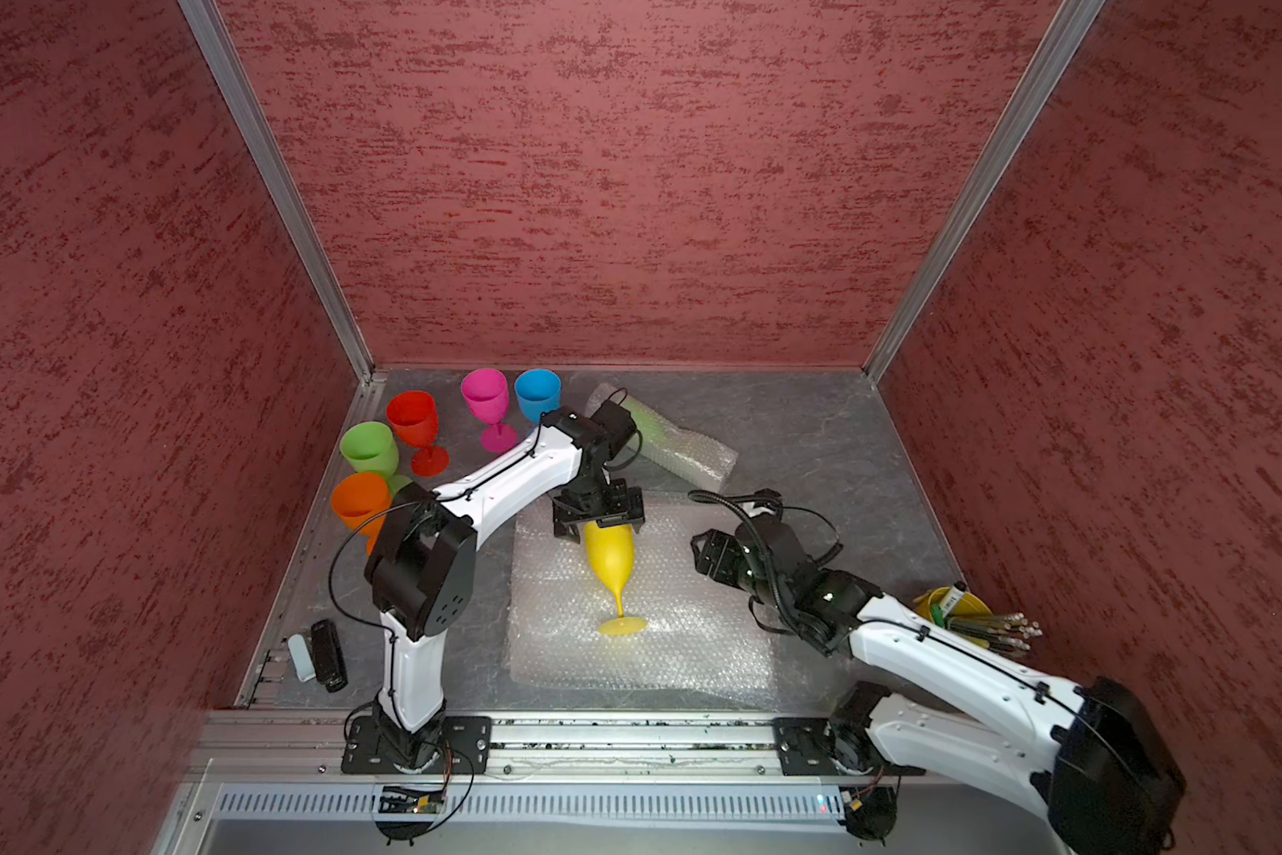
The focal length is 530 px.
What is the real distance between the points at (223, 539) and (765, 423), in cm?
99.9
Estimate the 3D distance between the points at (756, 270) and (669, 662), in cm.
73.7
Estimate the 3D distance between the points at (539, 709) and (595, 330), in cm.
73.6
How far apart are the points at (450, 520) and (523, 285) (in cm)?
68.6
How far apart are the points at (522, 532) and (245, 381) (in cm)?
50.7
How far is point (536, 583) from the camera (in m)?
0.883
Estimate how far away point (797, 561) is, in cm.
63.1
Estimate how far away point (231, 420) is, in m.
0.812
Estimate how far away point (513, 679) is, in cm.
75.0
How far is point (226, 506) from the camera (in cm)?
80.1
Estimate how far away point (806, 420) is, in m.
1.146
